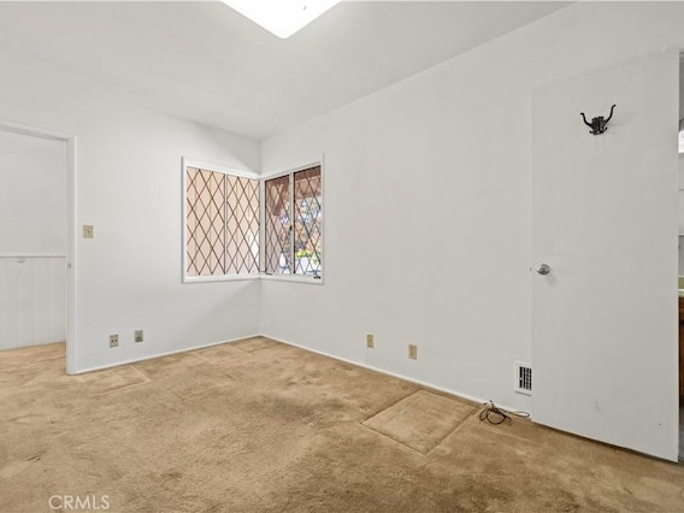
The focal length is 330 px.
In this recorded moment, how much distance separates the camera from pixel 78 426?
193cm

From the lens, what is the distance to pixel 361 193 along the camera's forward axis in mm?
3006

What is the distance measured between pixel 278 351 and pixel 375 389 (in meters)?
1.35

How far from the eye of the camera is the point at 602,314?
70.7 inches

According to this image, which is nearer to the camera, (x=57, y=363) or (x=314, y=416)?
(x=314, y=416)

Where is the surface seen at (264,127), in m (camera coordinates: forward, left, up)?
(3.72, 0.88, 1.46)

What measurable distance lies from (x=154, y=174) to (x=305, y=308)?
2030mm

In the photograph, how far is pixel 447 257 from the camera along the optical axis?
8.04 ft

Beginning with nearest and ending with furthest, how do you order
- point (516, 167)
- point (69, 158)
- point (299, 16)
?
point (299, 16) < point (516, 167) < point (69, 158)

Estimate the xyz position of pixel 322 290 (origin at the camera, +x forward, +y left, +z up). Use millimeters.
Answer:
(3389, 206, -353)

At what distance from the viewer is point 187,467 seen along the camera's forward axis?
1.58 m

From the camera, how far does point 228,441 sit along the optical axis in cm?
181

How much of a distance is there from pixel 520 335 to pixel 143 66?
3.33 meters

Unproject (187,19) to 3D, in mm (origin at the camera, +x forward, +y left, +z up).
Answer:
(2007, 943, 1440)

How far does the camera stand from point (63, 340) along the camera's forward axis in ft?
12.9

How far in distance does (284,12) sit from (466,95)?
133 centimetres

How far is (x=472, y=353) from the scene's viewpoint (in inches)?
91.6

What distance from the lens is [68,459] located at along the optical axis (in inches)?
63.8

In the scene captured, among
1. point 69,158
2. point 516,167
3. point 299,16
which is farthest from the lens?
point 69,158

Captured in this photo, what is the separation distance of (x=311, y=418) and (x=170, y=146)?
2955 millimetres

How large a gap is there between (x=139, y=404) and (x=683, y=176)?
4.30 metres

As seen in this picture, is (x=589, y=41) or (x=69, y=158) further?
(x=69, y=158)

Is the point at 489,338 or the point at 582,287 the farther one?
the point at 489,338
